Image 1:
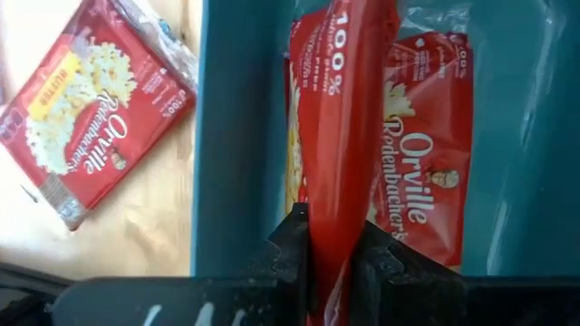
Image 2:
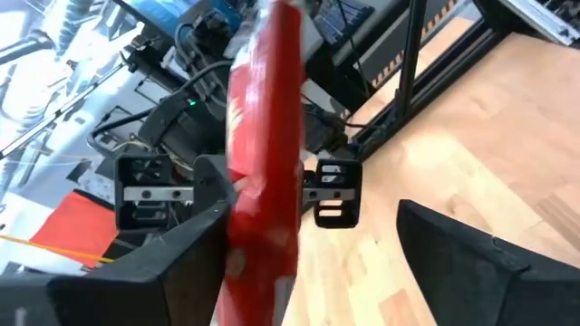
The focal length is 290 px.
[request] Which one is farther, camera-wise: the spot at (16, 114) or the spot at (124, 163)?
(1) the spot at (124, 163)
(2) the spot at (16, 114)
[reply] 2
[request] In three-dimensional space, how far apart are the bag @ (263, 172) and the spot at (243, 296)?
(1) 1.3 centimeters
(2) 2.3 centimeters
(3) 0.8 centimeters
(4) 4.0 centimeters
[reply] 4
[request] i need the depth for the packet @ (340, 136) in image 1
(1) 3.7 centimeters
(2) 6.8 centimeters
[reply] 2
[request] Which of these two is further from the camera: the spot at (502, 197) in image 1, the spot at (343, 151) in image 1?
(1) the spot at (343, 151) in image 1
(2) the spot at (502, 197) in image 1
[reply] 2
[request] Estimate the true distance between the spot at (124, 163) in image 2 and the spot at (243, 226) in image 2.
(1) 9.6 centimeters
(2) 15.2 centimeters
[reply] 2
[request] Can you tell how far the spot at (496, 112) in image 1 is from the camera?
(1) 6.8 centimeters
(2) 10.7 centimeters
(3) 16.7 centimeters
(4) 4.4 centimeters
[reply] 3
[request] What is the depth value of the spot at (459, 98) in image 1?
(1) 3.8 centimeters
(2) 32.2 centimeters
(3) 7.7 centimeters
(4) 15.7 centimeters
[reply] 4
